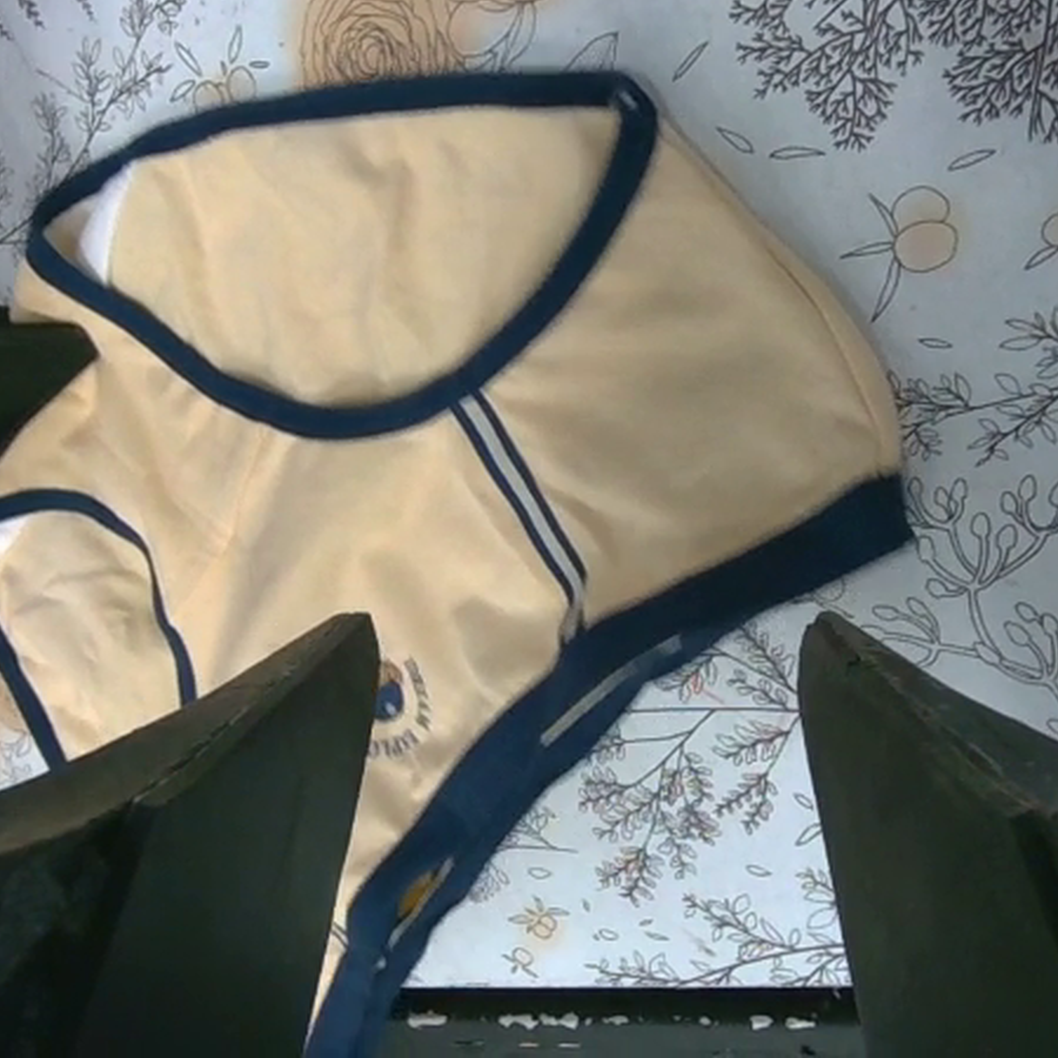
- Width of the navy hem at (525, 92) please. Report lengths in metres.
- About 0.078 m
